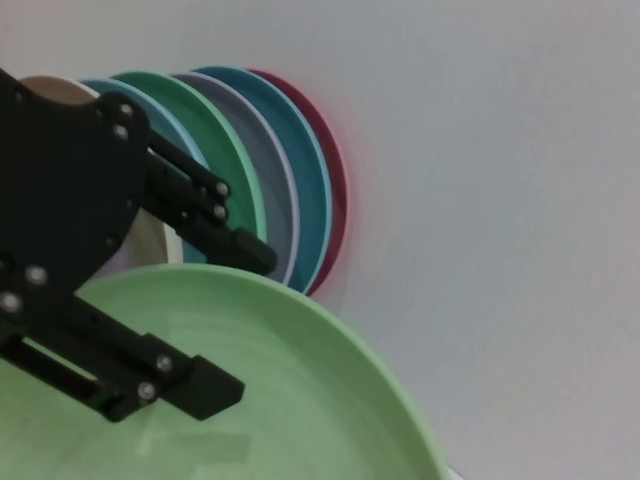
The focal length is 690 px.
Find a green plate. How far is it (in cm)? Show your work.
Position in the image: (223, 150)
Opposite edges: (148, 72), (265, 218)
Span in the image = sqrt((265 - 148)^2 + (218 - 72)^2) = 187 px
True span: about 11.6 cm
Distance from the camera = focal length * true span / span in the image = 690 * 11.6 / 187 = 42.8 cm
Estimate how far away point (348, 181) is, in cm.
48.8
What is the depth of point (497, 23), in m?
0.420
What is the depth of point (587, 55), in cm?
39.3
